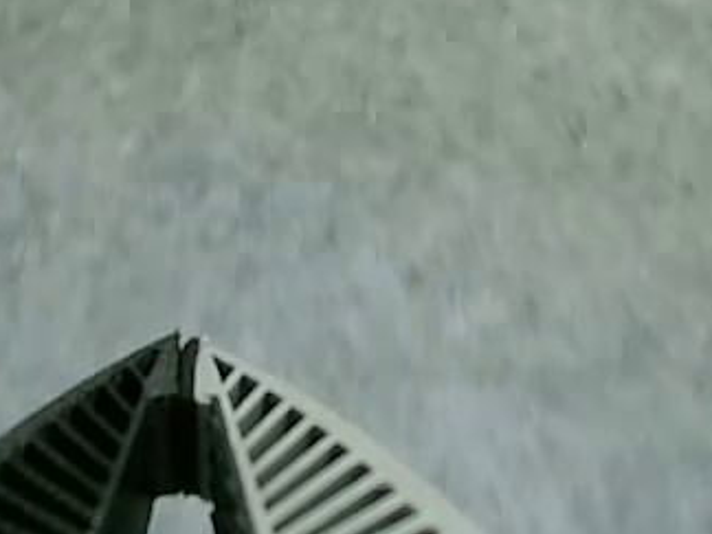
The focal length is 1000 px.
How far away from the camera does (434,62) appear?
306mm

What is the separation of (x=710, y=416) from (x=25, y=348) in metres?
0.180

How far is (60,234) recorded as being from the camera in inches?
10.39

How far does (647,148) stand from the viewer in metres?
0.308

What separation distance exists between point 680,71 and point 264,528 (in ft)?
0.863

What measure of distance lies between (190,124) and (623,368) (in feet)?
0.444

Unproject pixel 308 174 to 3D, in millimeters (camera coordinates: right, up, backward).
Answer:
(-13, 26, -286)

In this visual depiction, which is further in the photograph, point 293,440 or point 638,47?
point 638,47

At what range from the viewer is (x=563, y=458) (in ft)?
0.881

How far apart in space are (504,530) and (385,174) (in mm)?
100

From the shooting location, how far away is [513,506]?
26.1 centimetres

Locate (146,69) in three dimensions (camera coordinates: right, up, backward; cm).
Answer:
(-6.1, 5.8, -28.6)

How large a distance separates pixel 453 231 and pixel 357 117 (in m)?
0.044

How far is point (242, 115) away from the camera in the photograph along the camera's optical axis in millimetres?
287

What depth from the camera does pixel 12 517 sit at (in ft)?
0.308

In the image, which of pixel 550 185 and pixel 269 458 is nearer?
pixel 269 458

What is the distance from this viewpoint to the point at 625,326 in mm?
286

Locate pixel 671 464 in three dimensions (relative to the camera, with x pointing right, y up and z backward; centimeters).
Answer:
(7.9, -5.0, -27.4)

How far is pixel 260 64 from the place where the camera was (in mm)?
294

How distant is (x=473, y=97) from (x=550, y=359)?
80 millimetres
